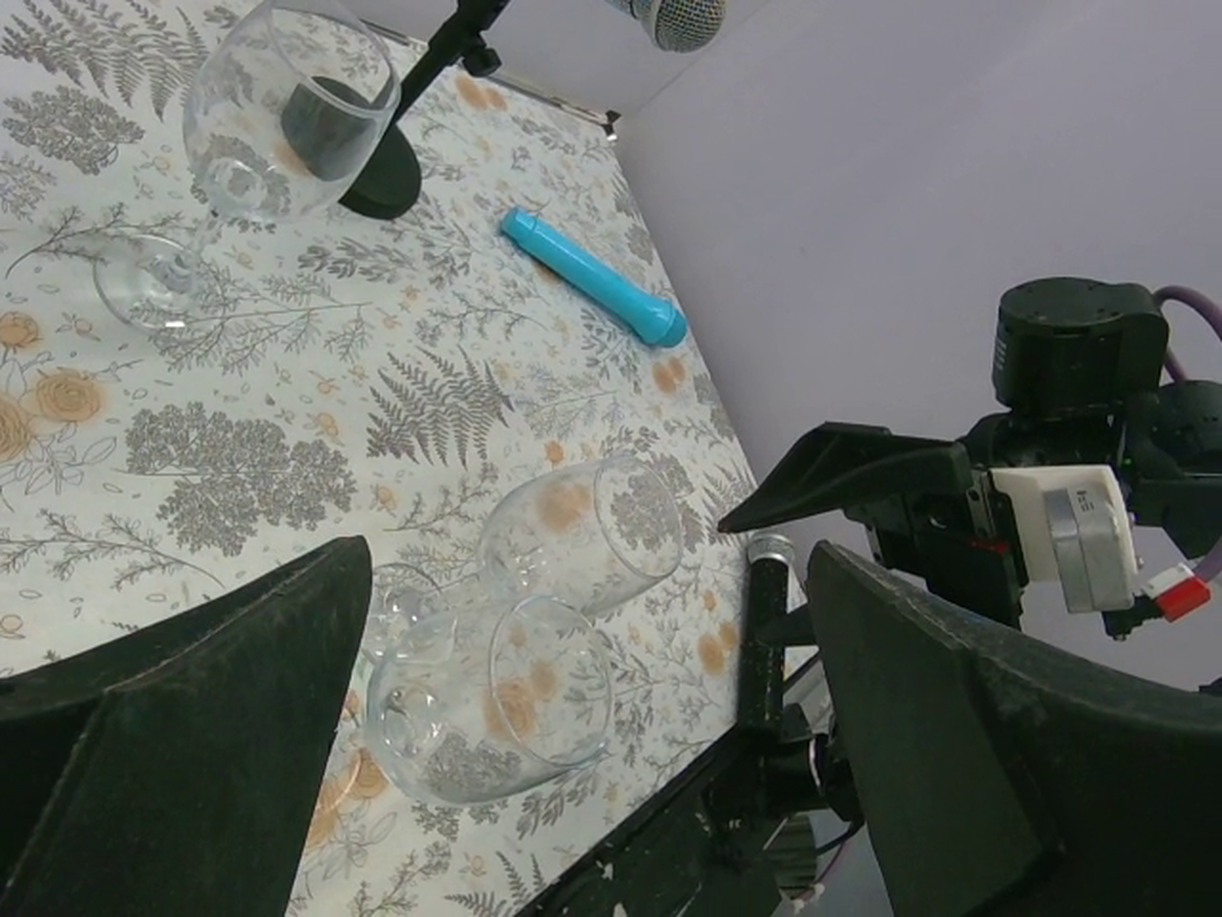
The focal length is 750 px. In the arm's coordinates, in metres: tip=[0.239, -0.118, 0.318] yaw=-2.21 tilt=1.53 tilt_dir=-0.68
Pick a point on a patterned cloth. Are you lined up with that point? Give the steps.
Patterned cloth: pixel (384, 373)
Going straight down, the gripper lands at: (89, 795)
Error right in the picture ≈ 0.081 m
Error up in the picture ≈ 0.295 m
Picture right, in the arm's axes = (cos(yaw), sin(yaw)) = (cos(-2.21), sin(-2.21)) = (-0.597, -0.803)
Picture up, in the arm's axes = (-sin(yaw), cos(yaw)) = (0.803, -0.597)
Move = error right × picture right + error up × picture up = 0.081 × (-0.597, -0.803) + 0.295 × (0.803, -0.597) = (0.189, -0.241) m
New position = tip + move = (0.239, -0.118) + (0.189, -0.241) = (0.428, -0.359) m
Length of the move = √(0.189² + (-0.241)²) = 0.306 m
Lined up (within 0.02 m)? 0.306 ≥ 0.02, so no
